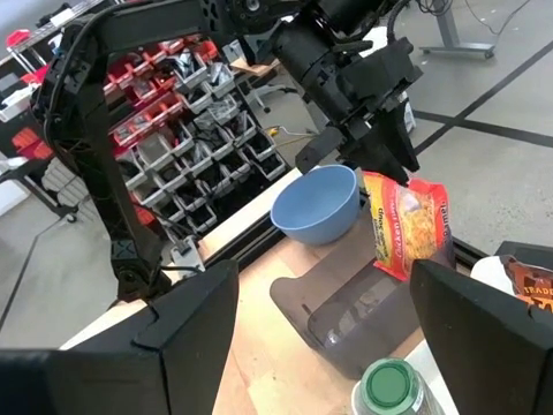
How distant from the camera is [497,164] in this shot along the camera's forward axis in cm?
171.2

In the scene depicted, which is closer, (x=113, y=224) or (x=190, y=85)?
(x=113, y=224)

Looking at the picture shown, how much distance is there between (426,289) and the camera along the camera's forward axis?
0.10 meters

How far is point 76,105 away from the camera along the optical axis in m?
0.41

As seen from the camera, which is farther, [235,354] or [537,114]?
[537,114]

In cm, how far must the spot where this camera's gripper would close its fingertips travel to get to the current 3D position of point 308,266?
47.9

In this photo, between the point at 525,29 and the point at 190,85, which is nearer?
the point at 190,85

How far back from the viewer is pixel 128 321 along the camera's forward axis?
68 mm

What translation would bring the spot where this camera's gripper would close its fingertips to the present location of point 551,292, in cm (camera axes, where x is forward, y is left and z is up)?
(15.8, -19.0, -4.4)

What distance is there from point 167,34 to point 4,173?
4252 mm

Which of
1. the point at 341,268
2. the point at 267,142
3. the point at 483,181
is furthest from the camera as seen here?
the point at 267,142

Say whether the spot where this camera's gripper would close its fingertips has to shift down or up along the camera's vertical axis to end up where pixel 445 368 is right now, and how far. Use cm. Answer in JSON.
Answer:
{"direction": "down", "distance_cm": 1.9}

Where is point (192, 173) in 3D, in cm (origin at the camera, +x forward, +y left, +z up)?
(218.3, 48.3, 19.7)

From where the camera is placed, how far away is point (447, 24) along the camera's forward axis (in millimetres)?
2652

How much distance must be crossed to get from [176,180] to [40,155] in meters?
0.94

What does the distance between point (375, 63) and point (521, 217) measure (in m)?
1.42

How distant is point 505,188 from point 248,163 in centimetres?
138.4

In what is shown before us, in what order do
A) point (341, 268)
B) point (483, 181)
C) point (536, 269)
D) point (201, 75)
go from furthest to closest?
point (201, 75) → point (483, 181) → point (341, 268) → point (536, 269)

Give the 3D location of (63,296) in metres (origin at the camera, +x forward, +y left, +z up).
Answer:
(2.856, 1.615, -0.680)

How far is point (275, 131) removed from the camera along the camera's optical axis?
129.21 inches

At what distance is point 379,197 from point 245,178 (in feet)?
6.40

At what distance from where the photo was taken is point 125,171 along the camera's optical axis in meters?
2.14

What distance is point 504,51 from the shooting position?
2419 millimetres

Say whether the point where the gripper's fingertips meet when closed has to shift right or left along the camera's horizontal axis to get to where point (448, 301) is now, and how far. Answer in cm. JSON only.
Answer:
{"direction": "right", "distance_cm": 2.6}

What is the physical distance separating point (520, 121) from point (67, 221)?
4.33 meters

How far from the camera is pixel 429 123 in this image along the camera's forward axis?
2255 mm

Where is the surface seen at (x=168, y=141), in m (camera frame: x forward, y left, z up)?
(2.145, 0.613, 0.378)
